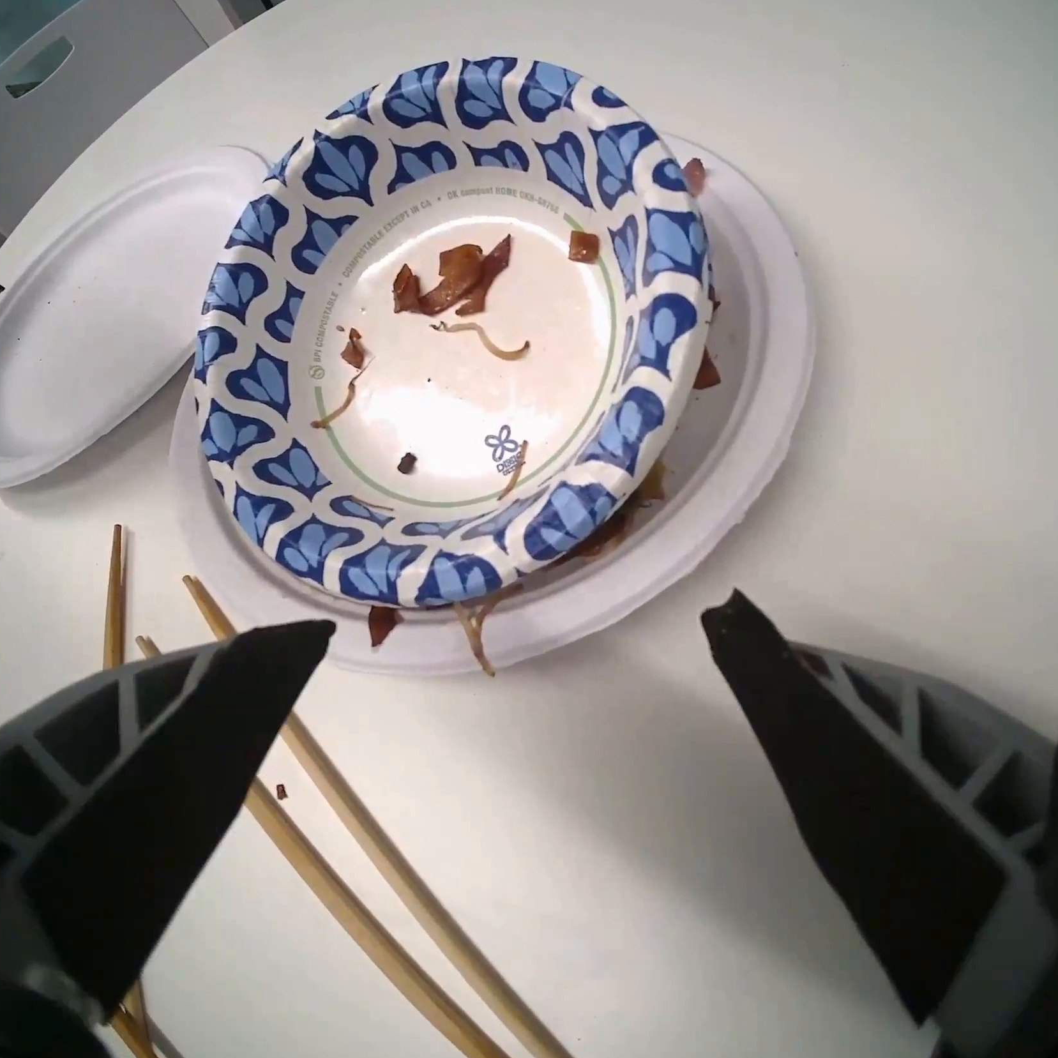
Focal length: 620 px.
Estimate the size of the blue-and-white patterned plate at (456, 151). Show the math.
Real size ≈ 17.4 cm
Edge pixels: (319, 587), (584, 78)
Size in pixels = √((584 - 319)² + (587 - 78)²) = 574 px
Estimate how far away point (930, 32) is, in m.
0.288
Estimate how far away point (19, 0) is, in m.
2.283
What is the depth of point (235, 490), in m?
0.204
